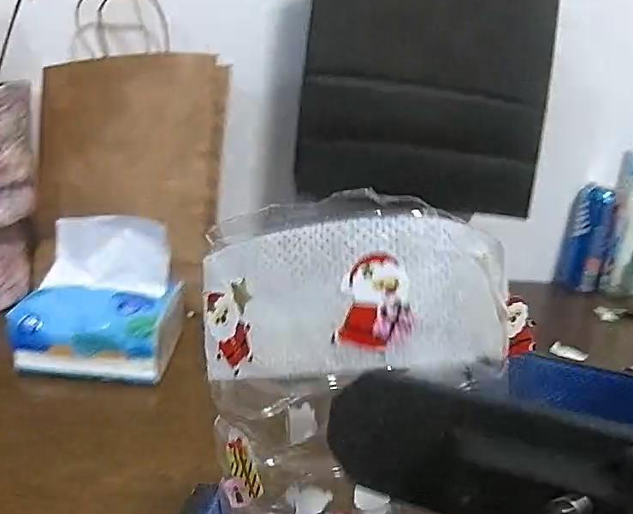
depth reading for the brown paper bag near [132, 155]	509 mm
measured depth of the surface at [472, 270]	86 mm
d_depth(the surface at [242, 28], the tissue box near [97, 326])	175 mm
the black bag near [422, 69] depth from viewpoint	493 mm
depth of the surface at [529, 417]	59 mm
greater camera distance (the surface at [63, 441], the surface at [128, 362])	the surface at [128, 362]
